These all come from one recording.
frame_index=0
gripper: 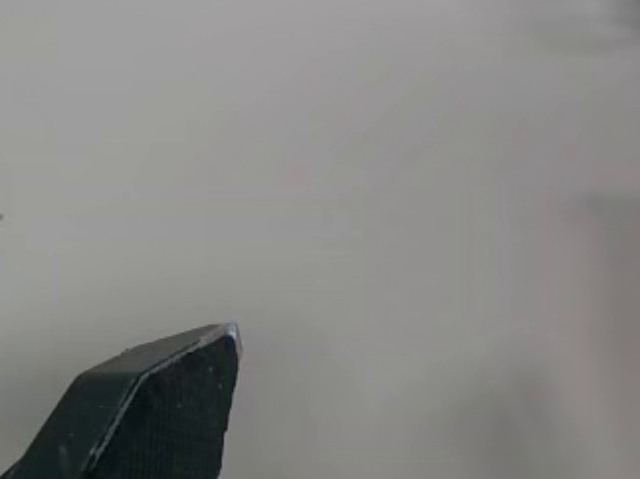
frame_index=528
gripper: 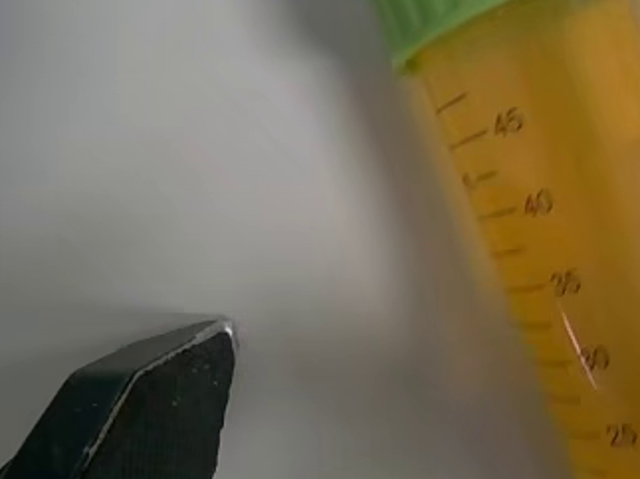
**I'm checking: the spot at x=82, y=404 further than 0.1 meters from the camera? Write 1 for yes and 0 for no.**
0

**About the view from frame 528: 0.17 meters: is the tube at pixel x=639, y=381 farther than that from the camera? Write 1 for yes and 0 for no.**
0

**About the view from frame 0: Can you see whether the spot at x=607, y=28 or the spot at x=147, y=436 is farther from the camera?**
From the camera's viewpoint, the farther of the spot at x=607, y=28 and the spot at x=147, y=436 is the spot at x=607, y=28.

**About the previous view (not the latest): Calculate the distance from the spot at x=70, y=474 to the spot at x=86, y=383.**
A straight line from the spot at x=70, y=474 to the spot at x=86, y=383 would be 0.013 meters long.

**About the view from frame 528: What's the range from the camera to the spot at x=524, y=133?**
Seen from the camera, the spot at x=524, y=133 lies at a depth of 0.084 meters.

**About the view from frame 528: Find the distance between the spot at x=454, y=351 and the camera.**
The spot at x=454, y=351 has a depth from the camera of 0.103 meters.

